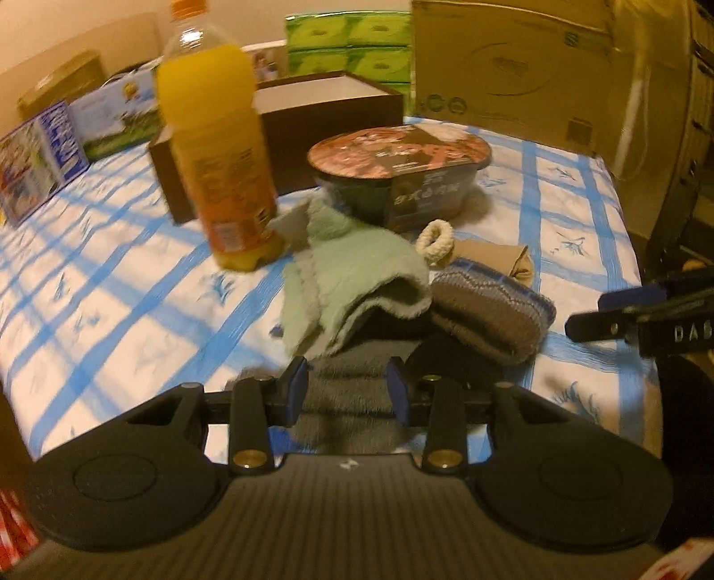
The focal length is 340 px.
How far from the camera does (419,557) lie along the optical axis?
1.38 inches

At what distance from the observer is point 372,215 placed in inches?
12.96

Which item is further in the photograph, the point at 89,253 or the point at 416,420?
the point at 89,253

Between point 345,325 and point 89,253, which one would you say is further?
point 89,253

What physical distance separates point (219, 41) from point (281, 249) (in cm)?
22.0

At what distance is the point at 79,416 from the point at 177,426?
0.258 meters

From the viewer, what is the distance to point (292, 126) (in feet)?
1.209

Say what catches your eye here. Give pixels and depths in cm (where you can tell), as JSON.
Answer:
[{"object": "grey cloth", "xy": [352, 384], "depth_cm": 20.7}, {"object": "cream hair tie", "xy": [435, 239]}, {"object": "green towel", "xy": [352, 277], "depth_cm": 22.7}, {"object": "juice bottle", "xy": [213, 147], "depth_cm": 24.3}, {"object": "noodle bowl", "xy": [401, 174], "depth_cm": 28.7}]

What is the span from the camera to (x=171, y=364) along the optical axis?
252 millimetres

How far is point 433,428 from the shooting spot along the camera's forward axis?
0.233 ft

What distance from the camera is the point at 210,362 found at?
25.3 cm

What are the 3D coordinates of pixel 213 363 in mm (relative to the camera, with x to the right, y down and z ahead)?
(-111, 67, 252)

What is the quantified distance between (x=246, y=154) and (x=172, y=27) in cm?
177.2

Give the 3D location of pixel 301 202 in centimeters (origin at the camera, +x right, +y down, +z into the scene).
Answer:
(-4.5, -7.5, 30.6)

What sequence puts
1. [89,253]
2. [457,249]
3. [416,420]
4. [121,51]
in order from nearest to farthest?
[416,420]
[457,249]
[89,253]
[121,51]

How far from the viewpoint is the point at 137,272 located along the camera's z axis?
33.9 cm

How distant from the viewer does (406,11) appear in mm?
504

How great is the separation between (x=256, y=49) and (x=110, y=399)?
728 mm
